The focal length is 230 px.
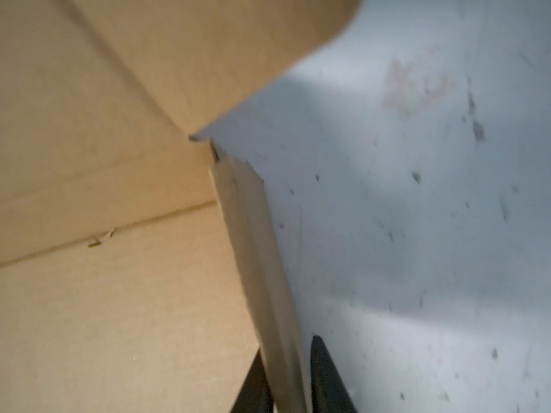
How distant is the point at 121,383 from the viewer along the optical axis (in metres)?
0.138

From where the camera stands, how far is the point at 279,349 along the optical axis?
7.3 centimetres

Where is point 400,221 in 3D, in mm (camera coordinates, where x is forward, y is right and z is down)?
(111, 62, 7)

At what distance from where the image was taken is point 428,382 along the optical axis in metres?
0.112

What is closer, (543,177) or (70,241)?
(543,177)

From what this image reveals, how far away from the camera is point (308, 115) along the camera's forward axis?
0.115 metres

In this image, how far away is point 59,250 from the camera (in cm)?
14.2

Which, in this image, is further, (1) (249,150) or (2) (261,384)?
(1) (249,150)

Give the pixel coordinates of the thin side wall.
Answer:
[257, 250]

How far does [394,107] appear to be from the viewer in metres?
0.109

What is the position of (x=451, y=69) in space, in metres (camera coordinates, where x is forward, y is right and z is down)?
(0.105, 0.081, -0.059)

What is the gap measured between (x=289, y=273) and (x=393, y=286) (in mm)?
53

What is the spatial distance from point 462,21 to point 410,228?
0.091 metres

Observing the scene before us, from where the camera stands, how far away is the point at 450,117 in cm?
10.6

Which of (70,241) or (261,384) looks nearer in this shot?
(261,384)

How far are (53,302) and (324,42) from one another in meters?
0.202

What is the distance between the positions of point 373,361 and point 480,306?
5.9cm

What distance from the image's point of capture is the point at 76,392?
0.143m
